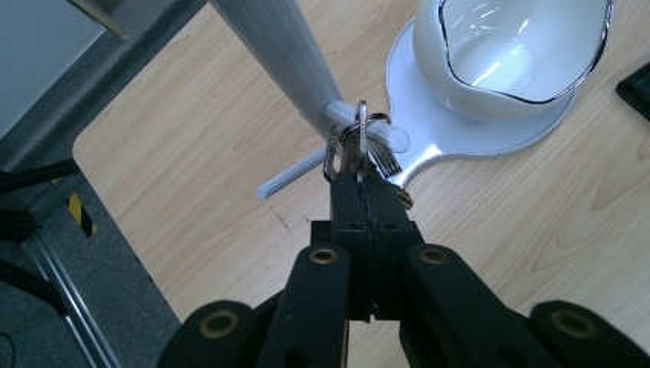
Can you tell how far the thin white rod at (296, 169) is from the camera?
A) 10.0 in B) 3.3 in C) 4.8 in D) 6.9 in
D)
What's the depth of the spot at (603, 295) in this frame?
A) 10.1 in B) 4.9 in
A)
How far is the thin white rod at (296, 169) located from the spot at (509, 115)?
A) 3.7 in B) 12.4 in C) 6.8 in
C)
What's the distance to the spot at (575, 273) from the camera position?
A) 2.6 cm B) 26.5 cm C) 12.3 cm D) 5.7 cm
B)
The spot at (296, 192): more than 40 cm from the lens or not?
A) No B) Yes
A)
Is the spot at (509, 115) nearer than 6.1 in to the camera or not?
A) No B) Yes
A)
